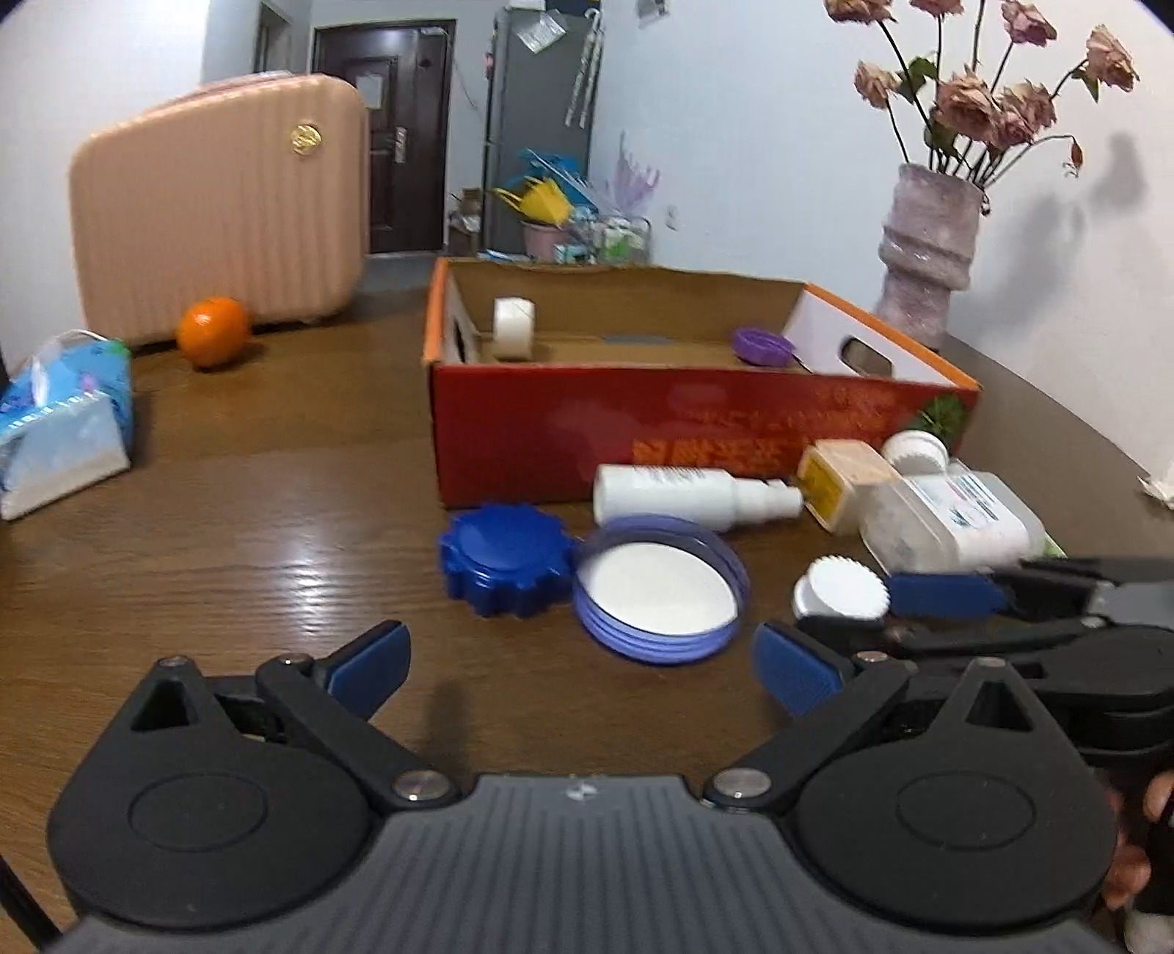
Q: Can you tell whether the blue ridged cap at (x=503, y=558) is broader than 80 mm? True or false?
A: false
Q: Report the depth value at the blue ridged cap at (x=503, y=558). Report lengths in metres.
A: 0.192 m
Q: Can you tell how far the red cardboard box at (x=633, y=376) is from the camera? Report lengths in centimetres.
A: 21.9 cm
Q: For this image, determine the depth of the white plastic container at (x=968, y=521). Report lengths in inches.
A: 7.7 in
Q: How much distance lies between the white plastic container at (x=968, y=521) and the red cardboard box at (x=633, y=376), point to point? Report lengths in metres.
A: 0.160 m
